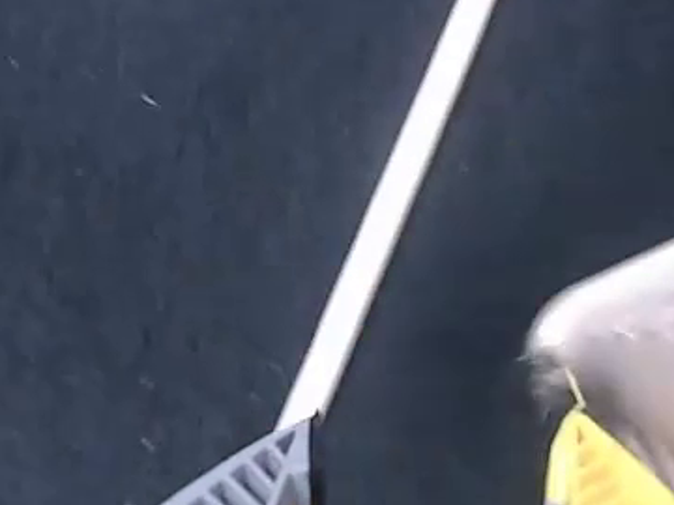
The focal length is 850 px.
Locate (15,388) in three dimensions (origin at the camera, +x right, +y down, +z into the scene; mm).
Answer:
(-65, 27, 172)

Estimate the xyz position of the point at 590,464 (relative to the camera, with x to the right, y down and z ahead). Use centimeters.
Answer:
(3.7, 3.1, 12.0)

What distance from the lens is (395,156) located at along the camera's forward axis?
174mm

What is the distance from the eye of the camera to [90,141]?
0.569ft

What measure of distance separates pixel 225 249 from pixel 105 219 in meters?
0.02

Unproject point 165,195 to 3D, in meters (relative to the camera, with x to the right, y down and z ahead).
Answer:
(-0.034, -0.011, 0.173)

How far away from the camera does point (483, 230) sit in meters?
0.17

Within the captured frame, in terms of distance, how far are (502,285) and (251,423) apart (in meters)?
0.06

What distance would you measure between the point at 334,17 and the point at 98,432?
0.10 m

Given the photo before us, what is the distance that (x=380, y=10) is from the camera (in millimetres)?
175

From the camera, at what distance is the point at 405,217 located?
174mm

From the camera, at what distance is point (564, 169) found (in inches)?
6.85

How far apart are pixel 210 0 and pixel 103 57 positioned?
2.4 cm

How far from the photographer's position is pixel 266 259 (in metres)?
0.17

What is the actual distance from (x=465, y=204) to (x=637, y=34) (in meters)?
0.05

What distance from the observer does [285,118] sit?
0.17m

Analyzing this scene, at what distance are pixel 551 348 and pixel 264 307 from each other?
59 millimetres

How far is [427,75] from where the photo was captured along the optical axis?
17.4cm
